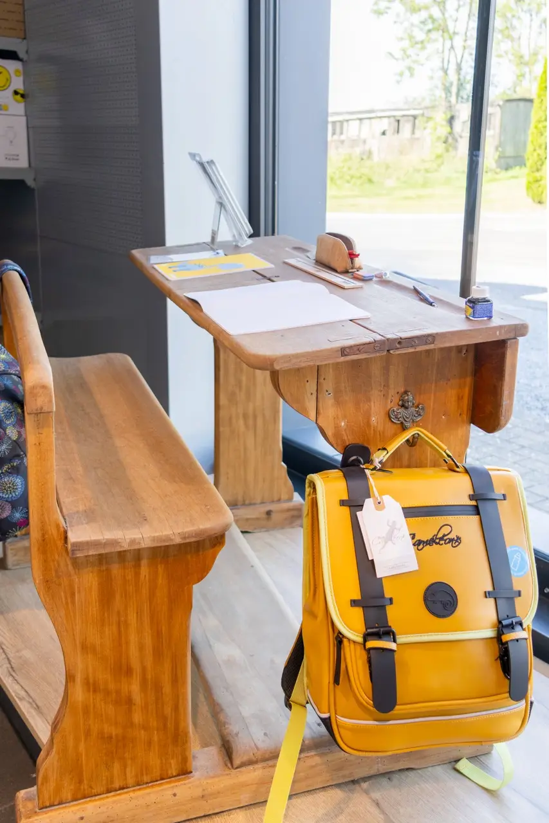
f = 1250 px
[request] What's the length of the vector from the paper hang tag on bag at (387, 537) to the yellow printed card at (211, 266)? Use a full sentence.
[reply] The actual distance between the paper hang tag on bag at (387, 537) and the yellow printed card at (211, 266) is close to 0.86 m.
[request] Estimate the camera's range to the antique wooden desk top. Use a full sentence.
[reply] From the viewpoint of this photo, the antique wooden desk top is 2.03 m away.
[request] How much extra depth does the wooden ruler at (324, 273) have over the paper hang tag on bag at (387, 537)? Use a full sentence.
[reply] The wooden ruler at (324, 273) is more remote from the camera than the paper hang tag on bag at (387, 537) by 0.51 m.
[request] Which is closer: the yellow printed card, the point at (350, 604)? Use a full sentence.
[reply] Between the point at (350, 604) and the yellow printed card, the nearer to the camera turns out to be the point at (350, 604).
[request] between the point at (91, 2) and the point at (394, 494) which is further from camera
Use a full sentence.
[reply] Ranking the point at (91, 2) and the point at (394, 494) by depth, the farther comes out as the point at (91, 2).
